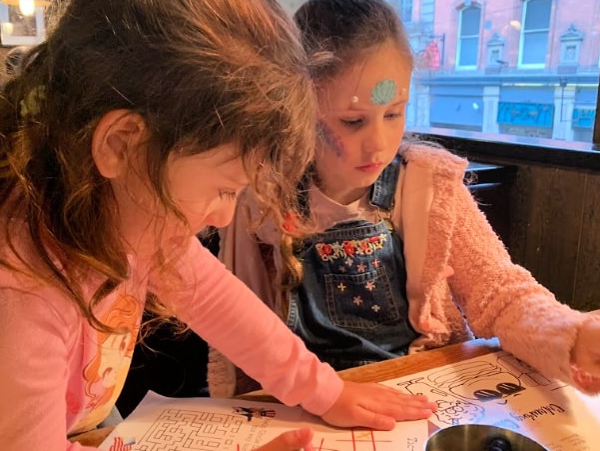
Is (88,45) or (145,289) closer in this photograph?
(88,45)

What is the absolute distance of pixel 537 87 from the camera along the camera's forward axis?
226cm

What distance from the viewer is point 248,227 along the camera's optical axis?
1121 millimetres

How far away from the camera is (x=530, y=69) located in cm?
231

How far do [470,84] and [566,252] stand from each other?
112cm

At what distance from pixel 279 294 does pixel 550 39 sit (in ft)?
5.11

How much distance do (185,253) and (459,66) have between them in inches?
82.1

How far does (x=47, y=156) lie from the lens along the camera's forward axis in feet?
1.84

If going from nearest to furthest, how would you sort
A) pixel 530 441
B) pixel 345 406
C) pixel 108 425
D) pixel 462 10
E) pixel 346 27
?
pixel 530 441 < pixel 345 406 < pixel 108 425 < pixel 346 27 < pixel 462 10

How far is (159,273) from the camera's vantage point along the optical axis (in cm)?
73

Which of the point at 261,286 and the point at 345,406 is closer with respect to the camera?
the point at 345,406

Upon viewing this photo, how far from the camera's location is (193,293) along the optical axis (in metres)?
0.80

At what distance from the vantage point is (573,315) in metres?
0.85

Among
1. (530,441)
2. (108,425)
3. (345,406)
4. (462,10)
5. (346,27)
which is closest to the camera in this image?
(530,441)

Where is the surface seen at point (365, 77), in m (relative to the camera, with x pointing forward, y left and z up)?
(0.97, -0.10, 0.22)

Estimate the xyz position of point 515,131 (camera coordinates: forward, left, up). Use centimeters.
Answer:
(218, -73, 32)

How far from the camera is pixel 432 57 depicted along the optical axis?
1.28 m

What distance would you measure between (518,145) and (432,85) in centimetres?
98

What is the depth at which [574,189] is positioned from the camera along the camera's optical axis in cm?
157

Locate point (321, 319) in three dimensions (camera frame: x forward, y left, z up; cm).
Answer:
(107, -4, -16)

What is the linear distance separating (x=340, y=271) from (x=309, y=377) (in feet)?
1.15

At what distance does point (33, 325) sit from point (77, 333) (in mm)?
94

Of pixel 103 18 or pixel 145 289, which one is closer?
pixel 103 18
